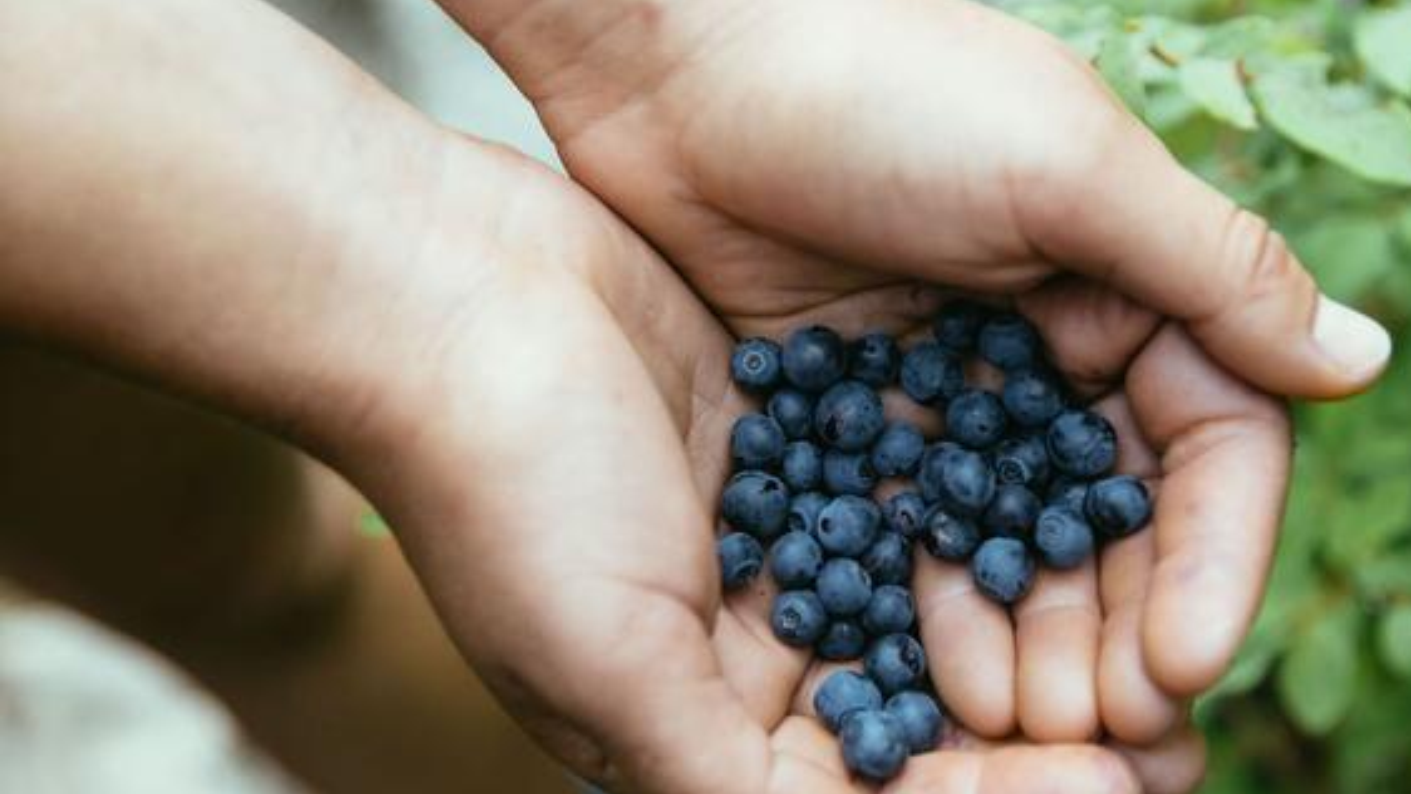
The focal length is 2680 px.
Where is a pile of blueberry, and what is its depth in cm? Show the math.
Pixel: (950, 508)
Endpoints: (814, 704), (1025, 322)
Size in the image = √((1025 − 814)² + (704 − 322)²) = 436 px
Actual size ≈ 7.0 cm
Depth = focal length × actual size / size in the image = 2680 × 7.0 / 436 = 43.0 cm
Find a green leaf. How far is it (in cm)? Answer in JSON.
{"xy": [1349, 129], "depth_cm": 38.9}
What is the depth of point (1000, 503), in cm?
42.5
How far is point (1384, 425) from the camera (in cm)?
45.3
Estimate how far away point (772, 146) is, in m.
0.420
